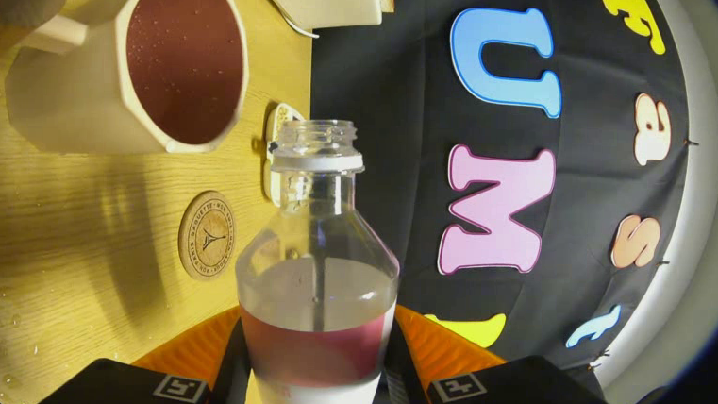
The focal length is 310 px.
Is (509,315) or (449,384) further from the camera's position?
(509,315)

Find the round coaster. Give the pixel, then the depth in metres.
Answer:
(207, 235), 0.255 metres

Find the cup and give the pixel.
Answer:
(132, 67)

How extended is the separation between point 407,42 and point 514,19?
1.041 ft

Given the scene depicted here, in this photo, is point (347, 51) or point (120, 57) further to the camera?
point (347, 51)

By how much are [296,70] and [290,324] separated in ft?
1.722

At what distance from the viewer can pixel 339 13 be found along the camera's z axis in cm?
39.7

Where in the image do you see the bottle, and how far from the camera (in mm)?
(316,279), 95 mm

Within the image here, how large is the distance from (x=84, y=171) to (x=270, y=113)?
0.955 feet

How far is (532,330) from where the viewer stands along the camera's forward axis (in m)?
0.816

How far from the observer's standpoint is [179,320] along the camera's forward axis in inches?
8.47

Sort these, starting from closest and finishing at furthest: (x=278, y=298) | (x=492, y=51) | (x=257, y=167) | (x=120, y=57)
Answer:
(x=120, y=57)
(x=278, y=298)
(x=257, y=167)
(x=492, y=51)

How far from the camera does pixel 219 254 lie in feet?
0.887

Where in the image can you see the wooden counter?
[23,270]

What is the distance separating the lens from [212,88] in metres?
0.122

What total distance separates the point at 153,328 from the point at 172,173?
0.486 feet

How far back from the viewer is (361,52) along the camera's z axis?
0.639 meters

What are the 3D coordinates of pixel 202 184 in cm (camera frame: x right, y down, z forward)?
(-14.2, -1.6, 25.7)

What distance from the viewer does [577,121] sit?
0.643 meters

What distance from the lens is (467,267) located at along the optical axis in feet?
2.497

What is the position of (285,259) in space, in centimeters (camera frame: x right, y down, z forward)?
(-2.4, 2.2, 9.8)
